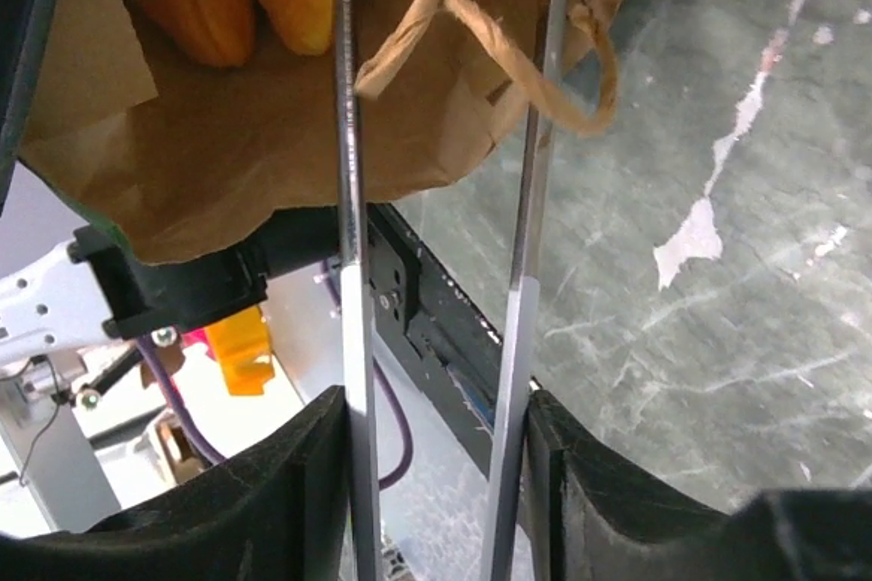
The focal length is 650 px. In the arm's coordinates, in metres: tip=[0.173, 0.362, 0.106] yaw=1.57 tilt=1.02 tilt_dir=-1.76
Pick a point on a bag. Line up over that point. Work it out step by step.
Bag: pixel (179, 147)
Going straight down, the gripper lands at: (726, 267)
Error right in the picture ≈ -0.096 m
Error up in the picture ≈ 0.030 m
Picture right, in the arm's axes = (cos(yaw), sin(yaw)) = (cos(1.57), sin(1.57)) = (0.001, 1.000)
Picture up, in the arm's axes = (-sin(yaw), cos(yaw)) = (-1.000, 0.001)
Move = error right × picture right + error up × picture up = -0.096 × (0.001, 1.000) + 0.030 × (-1.000, 0.001) = (-0.030, -0.096) m
Goal = tip + move = (0.173, 0.362) + (-0.030, -0.096) = (0.143, 0.266) m
Distance to move = √((-0.030)² + (-0.096)²) = 0.101 m
Lined up before moving (within 0.02 m)? 0.101 ≥ 0.02, so no
